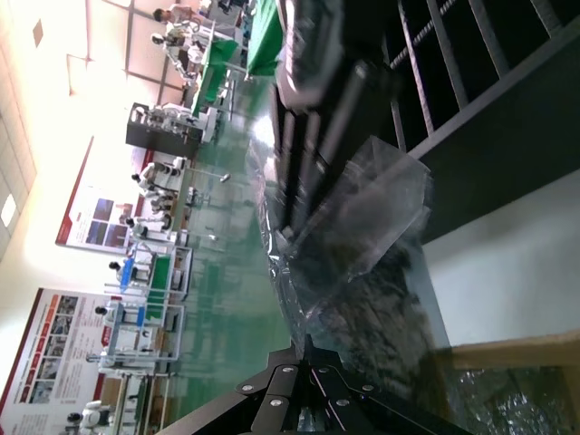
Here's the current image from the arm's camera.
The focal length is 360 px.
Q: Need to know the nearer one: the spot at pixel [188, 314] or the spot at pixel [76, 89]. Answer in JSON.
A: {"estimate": "spot at pixel [188, 314]"}
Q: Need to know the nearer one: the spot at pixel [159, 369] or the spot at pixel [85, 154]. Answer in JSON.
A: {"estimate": "spot at pixel [159, 369]"}
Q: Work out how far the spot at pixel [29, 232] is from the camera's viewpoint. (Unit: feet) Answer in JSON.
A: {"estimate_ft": 21.9}
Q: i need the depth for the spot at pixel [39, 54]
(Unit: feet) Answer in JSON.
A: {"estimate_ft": 20.4}
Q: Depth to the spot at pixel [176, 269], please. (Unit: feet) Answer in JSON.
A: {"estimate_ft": 21.1}
